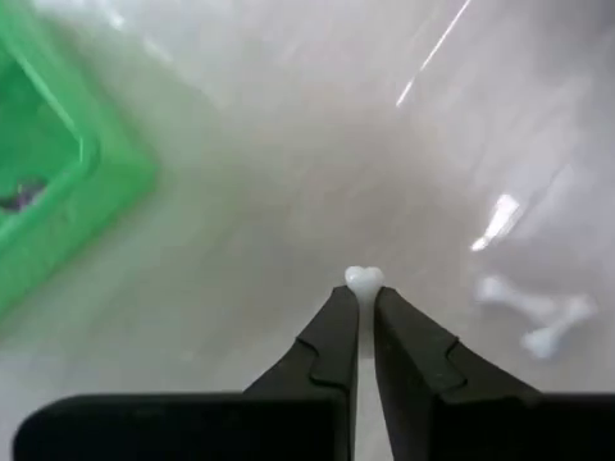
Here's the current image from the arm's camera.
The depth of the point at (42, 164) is 7 inches.
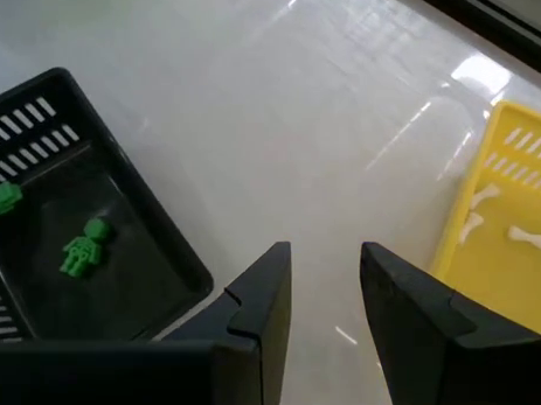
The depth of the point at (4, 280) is 9 inches.
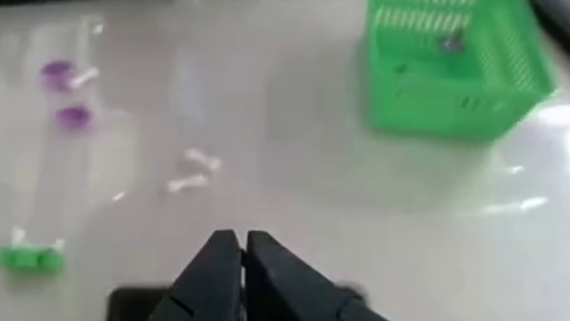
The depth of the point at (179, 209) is 12 inches.
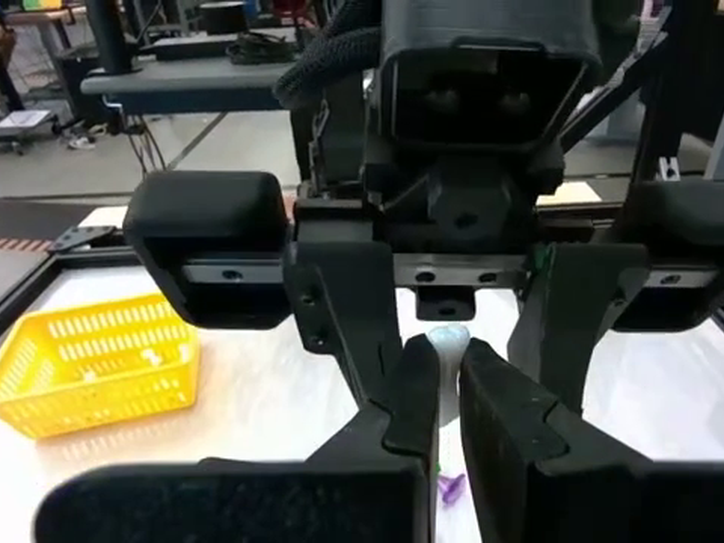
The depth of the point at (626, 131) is 121 inches.
